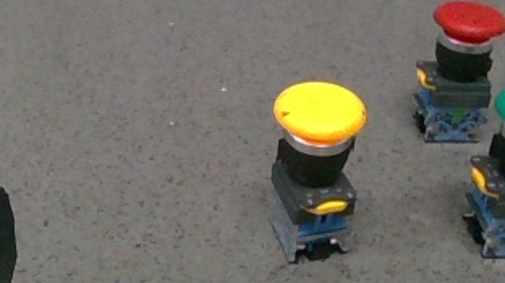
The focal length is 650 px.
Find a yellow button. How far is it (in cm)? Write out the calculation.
Pixel: (322, 114)
Edge pixels: (275, 113), (366, 113)
Apparent size = 366 - 275 = 91 px
Actual size ≈ 3.8 cm
Depth = focal length * actual size / apparent size = 650 * 3.8 / 91 = 27.1 cm
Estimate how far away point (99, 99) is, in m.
0.414
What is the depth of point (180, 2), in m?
0.552
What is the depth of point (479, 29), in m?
0.336
